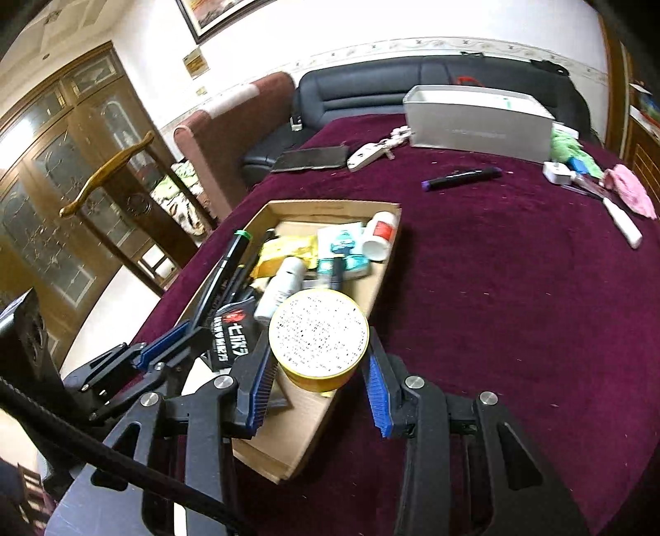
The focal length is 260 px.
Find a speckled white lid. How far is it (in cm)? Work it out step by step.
Position in the image: (318, 330)
Edge pixels: (278, 364), (362, 313)
Size in pixels = √((362 - 278)² + (364 - 313)²) = 98 px
Physical size ≈ 3.8 cm
Depth = focal length × physical size / size in pixels = 260 × 3.8 / 98 = 10.1 cm
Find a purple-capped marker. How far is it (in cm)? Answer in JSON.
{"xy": [460, 179], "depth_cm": 32.0}
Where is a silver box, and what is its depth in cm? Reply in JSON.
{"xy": [478, 123], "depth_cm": 31.7}
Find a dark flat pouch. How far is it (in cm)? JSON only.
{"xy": [312, 158], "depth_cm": 48.5}
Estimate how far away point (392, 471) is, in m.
0.146
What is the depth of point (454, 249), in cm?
26.2
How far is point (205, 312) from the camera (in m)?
0.181
